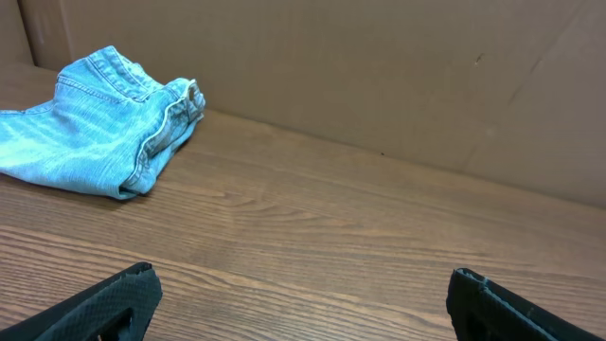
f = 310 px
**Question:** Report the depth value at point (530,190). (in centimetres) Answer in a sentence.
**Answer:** Relative to the camera, point (530,190) sits at a depth of 66.9 centimetres.

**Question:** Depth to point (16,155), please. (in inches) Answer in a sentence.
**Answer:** Looking through the camera, point (16,155) is about 12.8 inches away.

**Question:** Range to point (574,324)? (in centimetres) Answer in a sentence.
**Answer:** In this image, the depth of point (574,324) is roughly 35.4 centimetres.

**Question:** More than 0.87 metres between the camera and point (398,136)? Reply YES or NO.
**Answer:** NO

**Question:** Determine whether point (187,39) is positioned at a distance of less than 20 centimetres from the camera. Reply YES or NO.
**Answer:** NO

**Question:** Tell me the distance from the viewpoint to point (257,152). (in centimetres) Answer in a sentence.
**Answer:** Relative to the camera, point (257,152) sits at a depth of 51.3 centimetres.

